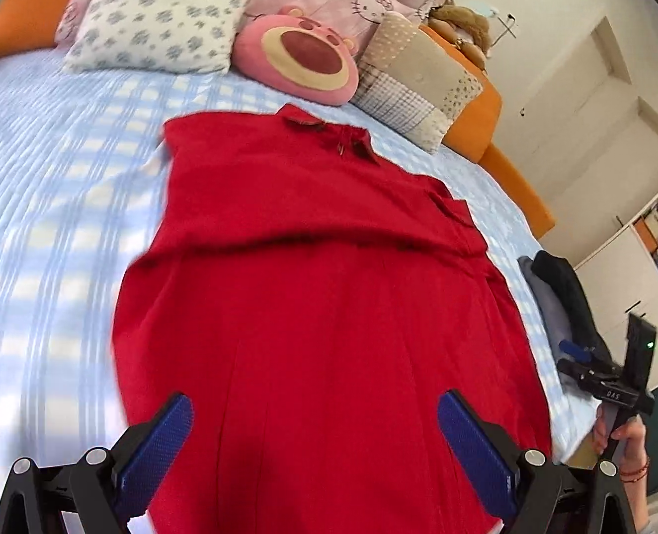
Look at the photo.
### From where this photo was taken, how far away is point 72,248, in cm? A rough figure will do. Tell me briefly.
I'd say 20 cm.

### Let me know the depth of point 371,477. Measure in cm. A rough figure will do. Tell me briefly.
Its depth is about 18 cm.

### What's the depth to point 314,482, in cm? A rough figure will do. Tell me briefly.
I'd estimate 16 cm.

